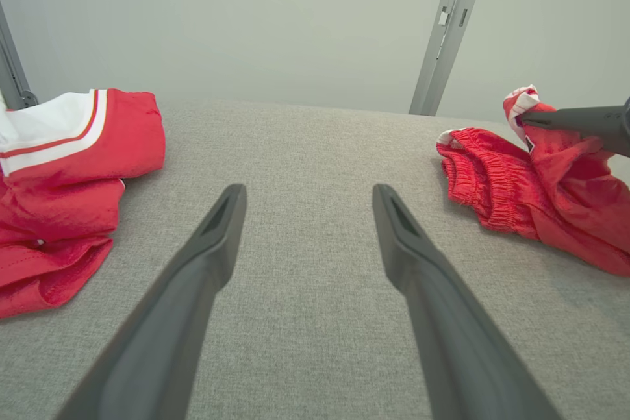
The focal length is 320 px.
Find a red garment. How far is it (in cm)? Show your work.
Position in the image: (544, 194)
Endpoints: (527, 237), (601, 144)
Size in the image = √((601 - 527)² + (237 - 144)²) = 119 px
Real size ≈ 8.8 cm
Depth = focal length × real size / size in the image = 320 × 8.8 / 119 = 23.7 cm
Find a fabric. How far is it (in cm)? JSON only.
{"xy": [310, 358], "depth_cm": 18.7}
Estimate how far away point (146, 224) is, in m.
0.255
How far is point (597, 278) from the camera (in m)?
0.238
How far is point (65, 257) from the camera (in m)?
0.209
